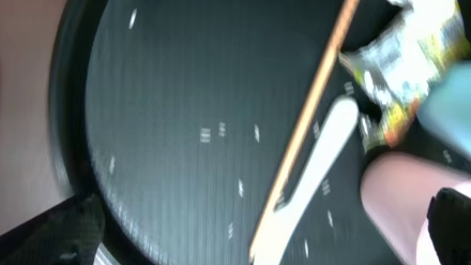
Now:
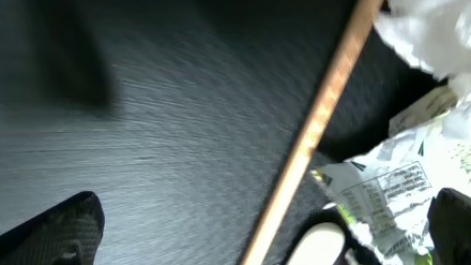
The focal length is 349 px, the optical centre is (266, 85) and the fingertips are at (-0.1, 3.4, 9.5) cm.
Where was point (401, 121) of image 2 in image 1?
[387, 33]
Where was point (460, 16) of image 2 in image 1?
out of view
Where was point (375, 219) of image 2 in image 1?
[375, 79]
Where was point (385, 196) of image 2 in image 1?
[380, 68]
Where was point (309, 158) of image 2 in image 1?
[337, 50]
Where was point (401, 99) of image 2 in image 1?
[385, 22]
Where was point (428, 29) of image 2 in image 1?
out of view
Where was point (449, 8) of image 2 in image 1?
out of view
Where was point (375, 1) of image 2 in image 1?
out of view
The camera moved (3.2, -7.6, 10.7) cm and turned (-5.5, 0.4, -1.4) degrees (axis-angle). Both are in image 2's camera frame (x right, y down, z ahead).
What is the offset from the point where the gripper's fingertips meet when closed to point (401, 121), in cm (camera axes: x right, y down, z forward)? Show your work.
Match in image 1: (387, 33)
Lens distortion: small
Without the rotation = (387, 33) rotated by (5.5, -0.4, 1.4) degrees = (388, 1)
Disparity in y = 1 − 121 = -120 px
Pixels from centre = 1 − 85 = -84 px
Depth = (focal length × move down − pixels from centre × move ahead) ÷ disparity = (349 × (-7.6) − (-84) × 10.7) ÷ (-120) = (-2652.4 − (-898.8)) ÷ (-120) = -1753.6 ÷ (-120) = 14.6 cm
Right of the camera = (x − centre x) × depth ÷ focal length = (401 − 266) × 14.6 ÷ 349 = 5.6 cm
Down from the camera = (y − centre y) × depth ÷ focal length = (121 − 85) × 14.6 ÷ 349 = 1.5 cm
From the fingertips = (right, down, depth) − fingertips = (5.6, 1.5, 14.6) − (-0.1, 3.4, 9.5) = (5.7, -1.9, 5.1) cm
Between the fingers? no
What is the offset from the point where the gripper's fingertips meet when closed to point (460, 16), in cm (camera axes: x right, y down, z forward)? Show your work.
Match in image 1: out of view, so can't triangulate
Depth by eye ≈ 10.8 cm
Right of the camera = (x − centre x) × depth ÷ focal length = (460 − 266) × 10.8 ÷ 349 = 6.0 cm
Down from the camera = (y − centre y) × depth ÷ focal length = (16 − 85) × 10.8 ÷ 349 = -2.1 cm
From the fingertips = (right, down, depth) − fingertips = (6.0, -2.1, 10.8) − (-0.1, 3.4, 9.5) = (6.1, -5.5, 1.3) cm
Between the fingers? no
